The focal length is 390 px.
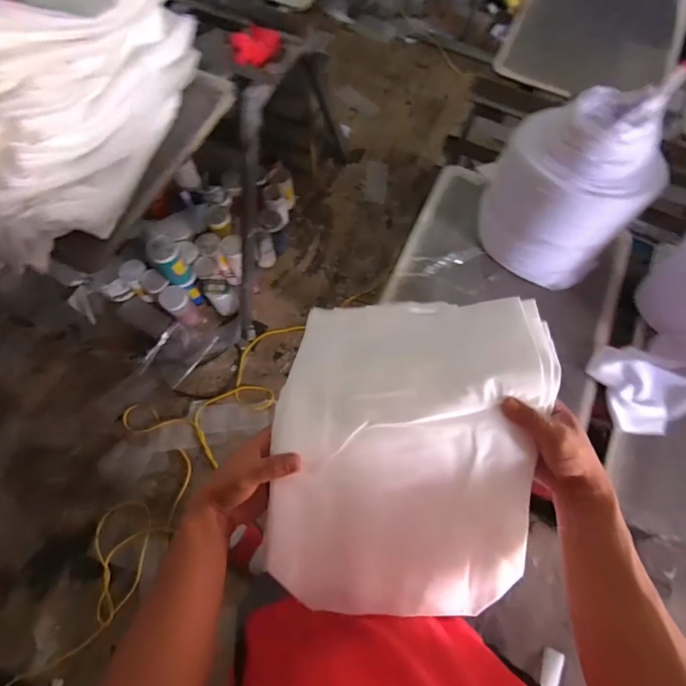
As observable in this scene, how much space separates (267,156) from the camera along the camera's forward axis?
1616 millimetres

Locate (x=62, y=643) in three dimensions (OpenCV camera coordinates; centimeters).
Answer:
(-86.9, 93.0, 119.8)

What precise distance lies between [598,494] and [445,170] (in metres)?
0.691

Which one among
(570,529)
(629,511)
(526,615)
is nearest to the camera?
(570,529)

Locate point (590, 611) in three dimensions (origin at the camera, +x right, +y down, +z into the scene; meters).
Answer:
(0.242, 0.263, 0.378)

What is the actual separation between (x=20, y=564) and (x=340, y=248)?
1.659m

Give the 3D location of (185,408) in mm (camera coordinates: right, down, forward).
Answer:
(-591, 246, 1452)

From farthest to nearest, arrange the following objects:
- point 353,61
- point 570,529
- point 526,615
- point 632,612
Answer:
point 353,61 > point 526,615 > point 570,529 > point 632,612

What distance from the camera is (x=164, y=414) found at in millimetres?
1443

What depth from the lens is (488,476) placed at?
435 mm

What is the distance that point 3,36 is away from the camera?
1.801 feet

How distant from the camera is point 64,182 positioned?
72.0 cm

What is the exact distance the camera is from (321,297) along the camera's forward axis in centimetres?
166.8

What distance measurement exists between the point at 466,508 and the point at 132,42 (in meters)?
0.972

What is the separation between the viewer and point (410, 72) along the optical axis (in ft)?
6.873

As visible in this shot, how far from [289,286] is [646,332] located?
48.84 inches

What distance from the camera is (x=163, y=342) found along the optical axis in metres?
1.507

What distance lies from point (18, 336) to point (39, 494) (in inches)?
23.76

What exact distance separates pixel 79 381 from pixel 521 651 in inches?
71.87

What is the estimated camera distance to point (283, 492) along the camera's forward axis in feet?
1.373

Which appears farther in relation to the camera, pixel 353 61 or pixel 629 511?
pixel 353 61

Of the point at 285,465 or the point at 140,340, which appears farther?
the point at 140,340

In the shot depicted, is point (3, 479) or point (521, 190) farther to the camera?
point (3, 479)
